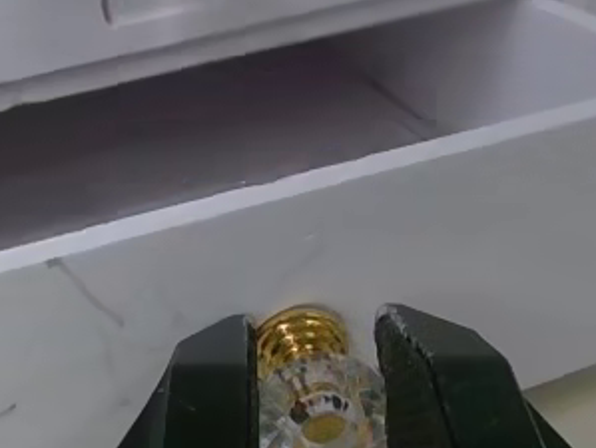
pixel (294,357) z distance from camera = 9cm
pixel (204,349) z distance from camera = 8cm
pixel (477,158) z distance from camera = 10cm
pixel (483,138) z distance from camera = 10cm
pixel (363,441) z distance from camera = 9cm
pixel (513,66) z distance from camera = 16cm
